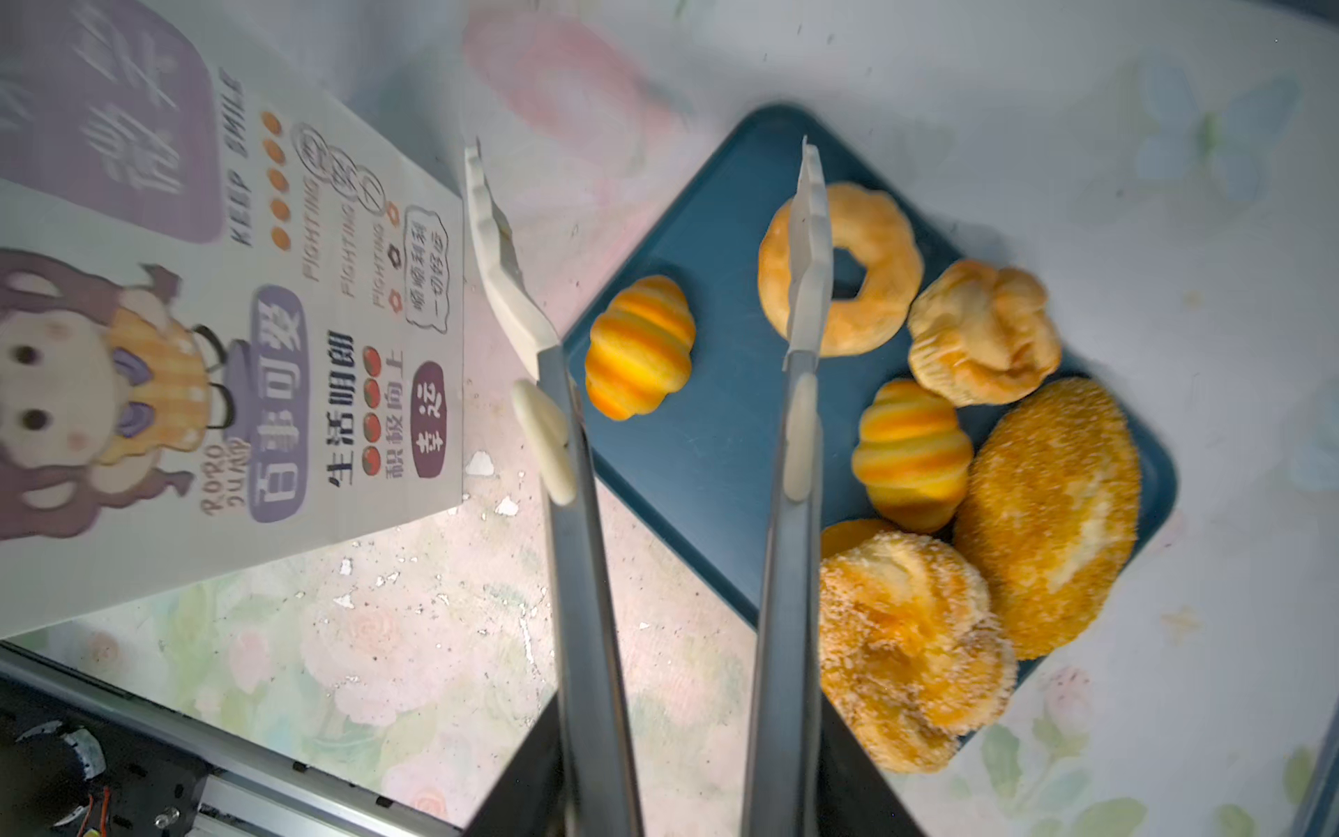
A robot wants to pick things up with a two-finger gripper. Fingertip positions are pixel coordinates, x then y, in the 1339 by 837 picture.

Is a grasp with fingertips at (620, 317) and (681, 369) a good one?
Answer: No

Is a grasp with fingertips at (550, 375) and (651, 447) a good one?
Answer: No

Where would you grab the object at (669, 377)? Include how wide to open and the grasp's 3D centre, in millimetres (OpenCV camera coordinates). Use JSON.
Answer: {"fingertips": [[601, 297], [681, 408]], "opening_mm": 88, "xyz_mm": [-27, -54, 319]}

